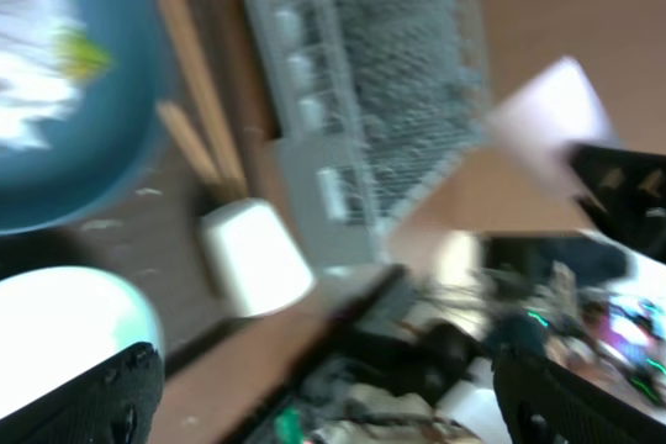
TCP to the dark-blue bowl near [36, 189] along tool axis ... 14.7 centimetres
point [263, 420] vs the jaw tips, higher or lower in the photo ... lower
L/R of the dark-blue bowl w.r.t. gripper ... left
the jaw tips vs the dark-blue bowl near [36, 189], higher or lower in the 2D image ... lower
